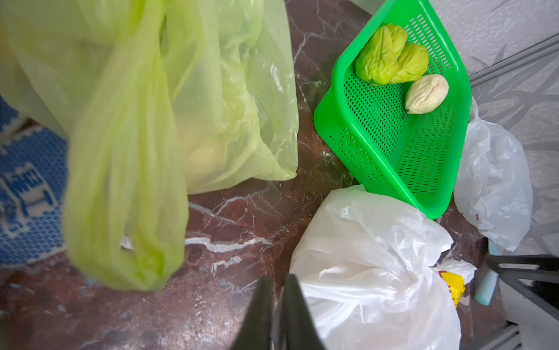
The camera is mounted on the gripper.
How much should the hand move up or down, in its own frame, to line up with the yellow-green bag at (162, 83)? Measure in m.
up: 0.083 m

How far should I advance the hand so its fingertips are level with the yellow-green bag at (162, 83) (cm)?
2.2 cm

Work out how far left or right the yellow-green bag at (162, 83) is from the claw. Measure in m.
left: 0.046 m

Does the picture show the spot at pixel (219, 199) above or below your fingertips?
above

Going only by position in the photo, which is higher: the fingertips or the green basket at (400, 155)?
the green basket at (400, 155)

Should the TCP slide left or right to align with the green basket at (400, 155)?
right

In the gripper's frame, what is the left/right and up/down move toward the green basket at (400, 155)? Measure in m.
right: 0.259 m, down: 0.065 m

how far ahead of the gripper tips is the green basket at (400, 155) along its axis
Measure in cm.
32.3 cm

